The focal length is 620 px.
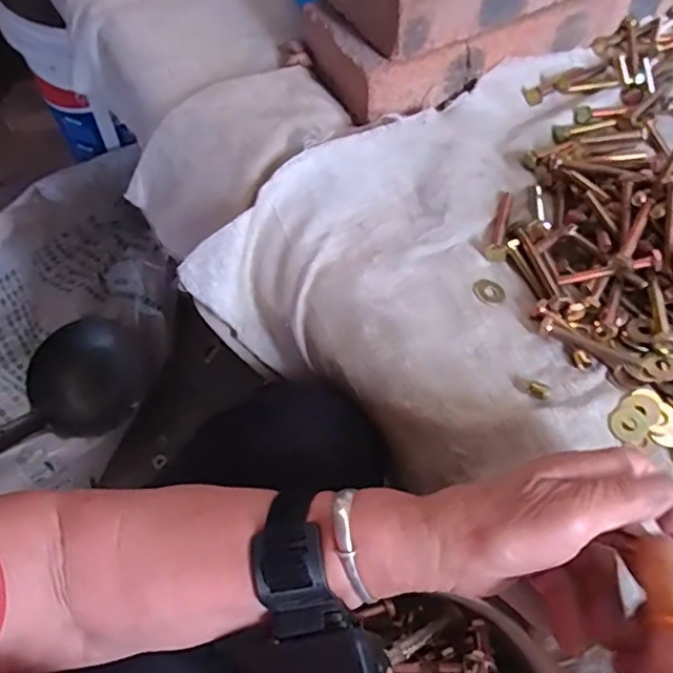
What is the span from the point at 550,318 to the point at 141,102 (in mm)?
402

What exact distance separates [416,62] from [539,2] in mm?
116

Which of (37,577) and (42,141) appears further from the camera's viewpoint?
(42,141)

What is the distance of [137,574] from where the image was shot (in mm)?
303

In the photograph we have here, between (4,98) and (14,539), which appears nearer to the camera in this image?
(14,539)

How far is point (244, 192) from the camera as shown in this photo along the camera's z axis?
0.429 m

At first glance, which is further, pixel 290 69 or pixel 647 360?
pixel 290 69

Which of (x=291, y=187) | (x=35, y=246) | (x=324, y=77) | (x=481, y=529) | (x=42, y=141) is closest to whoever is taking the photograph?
(x=481, y=529)

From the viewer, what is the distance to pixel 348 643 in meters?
0.286

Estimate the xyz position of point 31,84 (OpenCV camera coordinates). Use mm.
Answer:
(-633, -522, 1277)

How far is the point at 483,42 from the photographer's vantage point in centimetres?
47.9

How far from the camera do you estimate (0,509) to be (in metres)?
0.312

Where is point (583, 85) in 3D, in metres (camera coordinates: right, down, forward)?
(0.208, -0.211, 0.519)

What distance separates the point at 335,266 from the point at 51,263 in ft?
2.515

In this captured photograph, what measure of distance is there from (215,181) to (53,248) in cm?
67.8

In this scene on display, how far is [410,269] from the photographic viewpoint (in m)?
0.424

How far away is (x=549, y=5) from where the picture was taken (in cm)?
49.3

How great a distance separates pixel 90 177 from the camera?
99.6 cm

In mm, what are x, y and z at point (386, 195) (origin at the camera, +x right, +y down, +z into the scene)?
(37, -105, 456)

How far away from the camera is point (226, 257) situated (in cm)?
42.6

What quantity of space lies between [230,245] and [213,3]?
0.983 ft

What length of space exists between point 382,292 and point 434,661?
0.804ft

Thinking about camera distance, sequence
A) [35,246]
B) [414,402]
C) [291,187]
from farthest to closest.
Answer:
1. [35,246]
2. [291,187]
3. [414,402]
